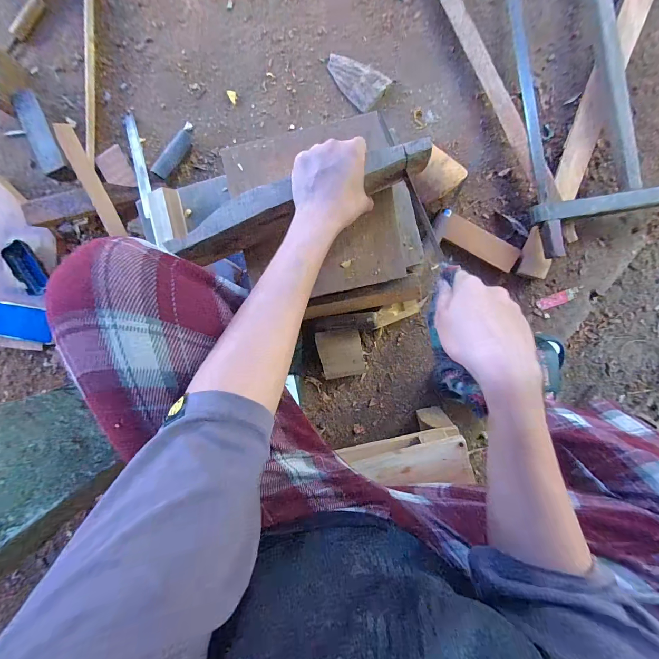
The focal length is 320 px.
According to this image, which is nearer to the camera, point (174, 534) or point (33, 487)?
point (174, 534)

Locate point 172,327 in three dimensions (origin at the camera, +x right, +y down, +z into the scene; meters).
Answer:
(-0.130, -0.002, 0.263)

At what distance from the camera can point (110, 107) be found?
655mm

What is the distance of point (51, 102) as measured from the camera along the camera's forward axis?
0.657 meters

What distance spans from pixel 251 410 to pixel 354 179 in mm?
253

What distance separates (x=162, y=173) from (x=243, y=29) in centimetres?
33.7

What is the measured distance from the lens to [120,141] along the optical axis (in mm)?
650

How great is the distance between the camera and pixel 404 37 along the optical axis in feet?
2.079

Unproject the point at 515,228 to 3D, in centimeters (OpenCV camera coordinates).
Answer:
(38.8, -21.0, 66.0)

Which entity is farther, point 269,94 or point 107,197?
point 269,94

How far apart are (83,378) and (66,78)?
0.796 m

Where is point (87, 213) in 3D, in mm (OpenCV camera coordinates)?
(-469, -225, 614)

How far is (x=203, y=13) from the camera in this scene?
25.14 inches

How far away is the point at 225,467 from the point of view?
0.206 meters

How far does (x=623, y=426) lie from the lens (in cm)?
47.1

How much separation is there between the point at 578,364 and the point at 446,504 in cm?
54.8

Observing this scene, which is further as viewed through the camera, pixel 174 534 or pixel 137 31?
pixel 137 31

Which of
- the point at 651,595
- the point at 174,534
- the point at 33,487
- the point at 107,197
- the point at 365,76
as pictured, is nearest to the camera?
the point at 174,534

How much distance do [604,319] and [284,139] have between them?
0.781 m

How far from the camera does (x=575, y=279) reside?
670 mm

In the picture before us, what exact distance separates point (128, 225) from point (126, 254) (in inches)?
18.88

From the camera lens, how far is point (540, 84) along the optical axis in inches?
25.52

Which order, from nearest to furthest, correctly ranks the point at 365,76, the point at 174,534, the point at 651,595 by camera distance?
the point at 174,534 → the point at 651,595 → the point at 365,76
